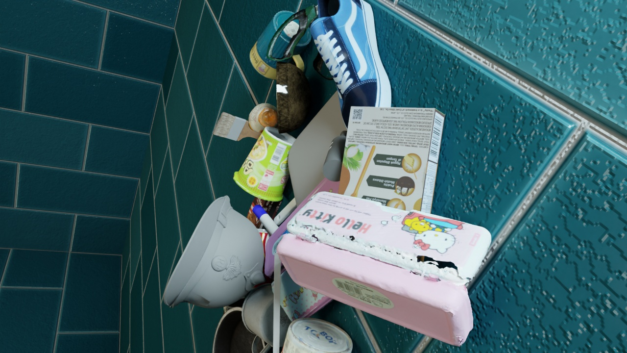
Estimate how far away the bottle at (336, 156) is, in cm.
58.4
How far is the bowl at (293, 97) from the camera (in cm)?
76.9
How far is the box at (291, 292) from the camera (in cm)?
61.5
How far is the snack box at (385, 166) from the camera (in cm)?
50.1
